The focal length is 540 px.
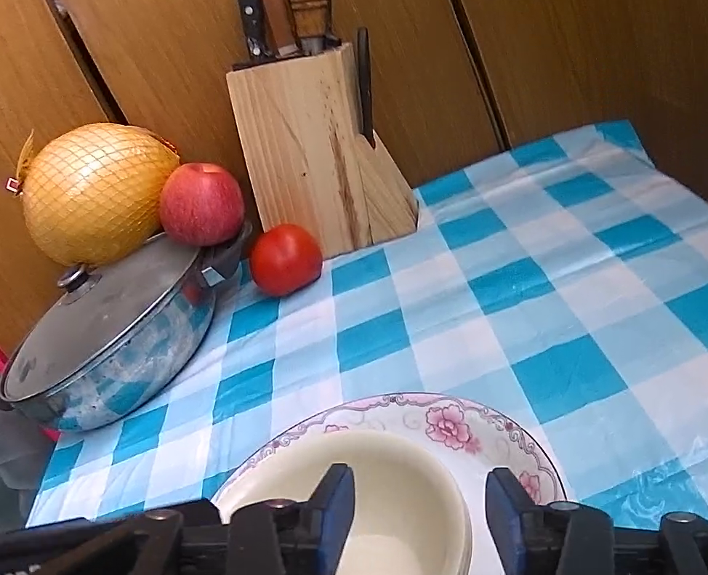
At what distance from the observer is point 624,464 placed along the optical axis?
0.233 m

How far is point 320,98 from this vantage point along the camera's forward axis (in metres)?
0.475

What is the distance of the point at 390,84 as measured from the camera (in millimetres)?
561

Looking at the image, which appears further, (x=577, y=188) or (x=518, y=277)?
(x=577, y=188)

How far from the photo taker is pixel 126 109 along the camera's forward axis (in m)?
0.545

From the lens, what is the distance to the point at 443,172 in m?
0.616

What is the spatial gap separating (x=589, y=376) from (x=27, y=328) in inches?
29.09

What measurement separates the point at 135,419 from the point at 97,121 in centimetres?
34.1

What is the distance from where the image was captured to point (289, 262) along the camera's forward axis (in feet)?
1.663

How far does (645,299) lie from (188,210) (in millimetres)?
382

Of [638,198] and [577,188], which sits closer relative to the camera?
[638,198]

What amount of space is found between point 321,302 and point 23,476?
2.367 ft

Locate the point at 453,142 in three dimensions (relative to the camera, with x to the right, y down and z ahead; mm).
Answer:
(110, -167, 600)

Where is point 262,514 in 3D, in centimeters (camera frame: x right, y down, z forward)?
(-1.7, 4.0, 9.1)

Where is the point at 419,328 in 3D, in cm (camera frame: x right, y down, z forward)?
(4.8, 3.1, 39.9)

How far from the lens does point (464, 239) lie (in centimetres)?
48.4

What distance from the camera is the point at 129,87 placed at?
0.533m

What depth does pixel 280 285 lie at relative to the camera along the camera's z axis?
511 mm

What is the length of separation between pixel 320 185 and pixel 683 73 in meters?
0.468

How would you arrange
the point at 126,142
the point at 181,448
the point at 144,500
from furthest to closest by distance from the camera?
the point at 126,142, the point at 181,448, the point at 144,500

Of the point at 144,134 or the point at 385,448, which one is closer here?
the point at 385,448

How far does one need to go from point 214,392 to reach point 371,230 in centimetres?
22.0

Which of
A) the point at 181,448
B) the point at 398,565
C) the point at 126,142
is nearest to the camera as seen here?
the point at 398,565
